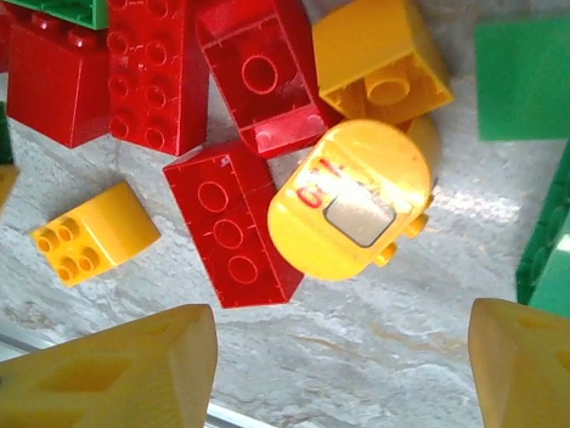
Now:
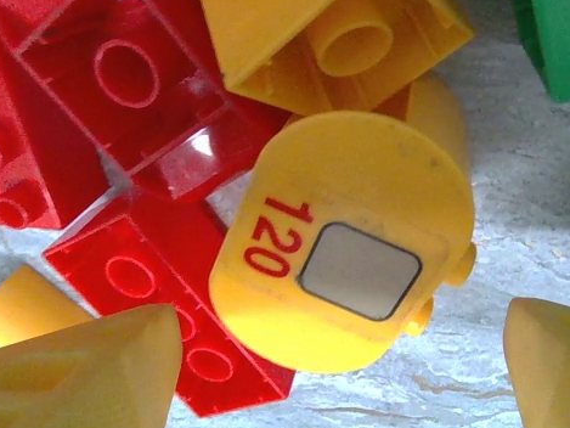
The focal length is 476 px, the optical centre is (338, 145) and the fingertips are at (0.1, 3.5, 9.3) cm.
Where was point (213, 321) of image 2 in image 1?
[257, 236]
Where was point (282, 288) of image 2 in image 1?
[313, 215]
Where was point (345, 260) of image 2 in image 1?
[353, 205]
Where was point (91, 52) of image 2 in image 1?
[244, 58]
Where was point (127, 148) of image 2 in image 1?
[243, 115]
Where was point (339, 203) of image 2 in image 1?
[359, 171]
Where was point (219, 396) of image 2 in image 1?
[241, 294]
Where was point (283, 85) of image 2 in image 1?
[346, 101]
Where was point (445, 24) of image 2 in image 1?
[438, 91]
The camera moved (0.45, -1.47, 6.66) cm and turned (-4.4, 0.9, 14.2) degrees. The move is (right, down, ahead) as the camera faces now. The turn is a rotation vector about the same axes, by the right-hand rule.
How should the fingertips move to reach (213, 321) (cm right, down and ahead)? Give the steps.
Match in image 1: (257, 236)
Lens distortion: small
With the camera's turn undone = (257, 236) rotated by (4.4, -0.9, -14.2) degrees = (271, 217)
Shift in y = 217 - 321 = -104 px
Pixels from centre = 217 - 145 = 72 px
Depth = (focal length * move down - pixels from centre * move ahead) / shift = (476 * (-1.47) - 72 * 6.66) / (-104) = (-699.72 - 479.52) / (-104) = -1179.24 / (-104) = 11.3 cm
Right of the camera = (x - centre x) * depth / focal length = (213 - 338) * 11.3 / 476 = -3.0 cm
Down from the camera = (y - centre y) * depth / focal length = (321 - 145) * 11.3 / 476 = 4.2 cm
Offset = (right, down, depth) - fingertips = (-3.0, 4.2, 11.3) - (0.1, 3.5, 9.3) = (-3.1, 0.7, 2.0) cm
Between the fingers? no
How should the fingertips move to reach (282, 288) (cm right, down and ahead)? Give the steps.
Match in image 1: (313, 215)
Lens distortion: small
With the camera's turn undone = (313, 215) rotated by (4.4, -0.9, -14.2) degrees = (319, 183)
Shift in y = 183 - 288 = -105 px
Pixels from centre = 183 - 145 = 38 px
Depth = (focal length * move down - pixels from centre * move ahead) / shift = (476 * (-1.47) - 38 * 6.66) / (-105) = (-699.72 - 253.08) / (-105) = -952.8 / (-105) = 9.1 cm
Right of the camera = (x - centre x) * depth / focal length = (282 - 338) * 9.1 / 476 = -1.1 cm
Down from the camera = (y - centre y) * depth / focal length = (288 - 145) * 9.1 / 476 = 2.7 cm
Offset = (right, down, depth) - fingertips = (-1.1, 2.7, 9.1) - (0.1, 3.5, 9.3) = (-1.2, -0.8, -0.2) cm
Between the fingers? yes
